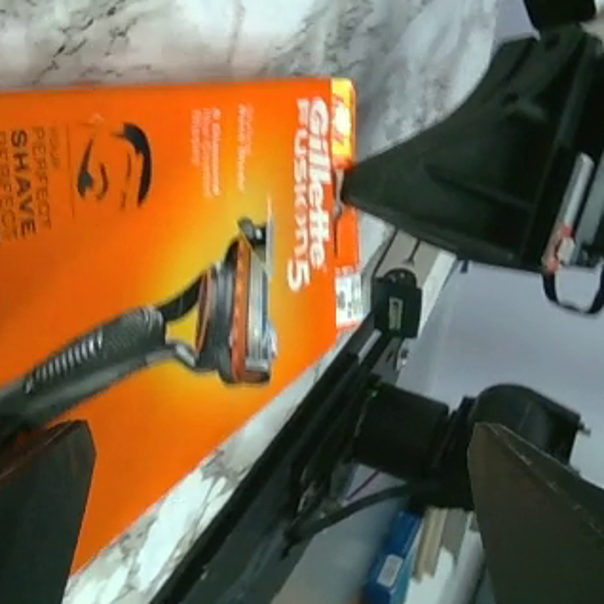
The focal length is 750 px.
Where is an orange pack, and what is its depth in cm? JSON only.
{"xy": [126, 259], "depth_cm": 16.5}
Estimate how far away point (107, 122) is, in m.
0.152
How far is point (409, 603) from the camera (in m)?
1.069
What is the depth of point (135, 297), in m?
0.170
